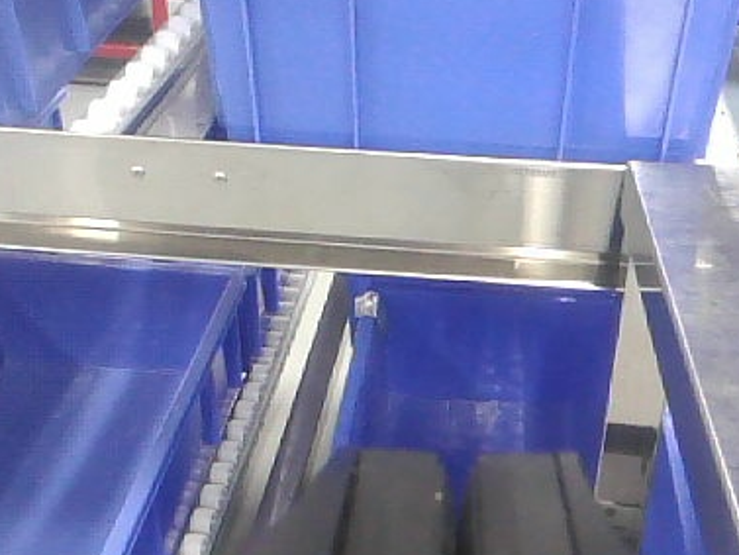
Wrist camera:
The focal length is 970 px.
1. how about the spot located at (238,201), is it farther than 120 cm from the camera
No
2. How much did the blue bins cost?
The photo doesn't show what the blue bins cost, so I can't tell.
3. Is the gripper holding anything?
No, nothing can be seen between the two dark fingers.
4. Find the depth of the point at (100,173). (in cm) Just the number.
65.8
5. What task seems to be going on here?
The gripper seems to be reaching over a blue plastic bin, perhaps to pick something up or drop something off.
